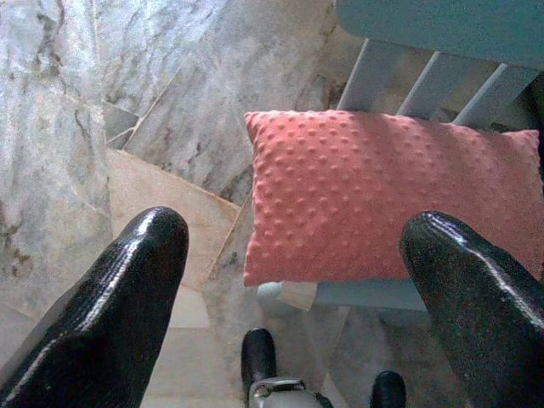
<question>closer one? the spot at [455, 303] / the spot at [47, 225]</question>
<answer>the spot at [455, 303]</answer>
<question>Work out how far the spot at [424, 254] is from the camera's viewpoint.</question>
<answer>91 millimeters</answer>
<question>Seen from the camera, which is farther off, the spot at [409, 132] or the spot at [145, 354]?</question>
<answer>the spot at [409, 132]</answer>
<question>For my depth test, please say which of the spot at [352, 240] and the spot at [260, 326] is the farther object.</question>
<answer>the spot at [260, 326]</answer>
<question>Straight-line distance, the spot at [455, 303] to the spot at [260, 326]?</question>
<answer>665 millimeters</answer>
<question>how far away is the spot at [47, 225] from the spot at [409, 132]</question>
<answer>708 millimeters</answer>
